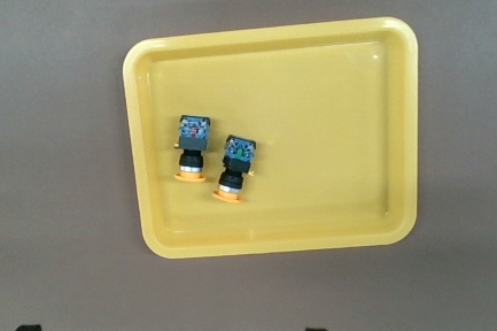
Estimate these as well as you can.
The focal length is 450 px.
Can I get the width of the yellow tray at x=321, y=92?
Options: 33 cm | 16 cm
33 cm
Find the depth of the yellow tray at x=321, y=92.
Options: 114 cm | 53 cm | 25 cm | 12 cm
53 cm
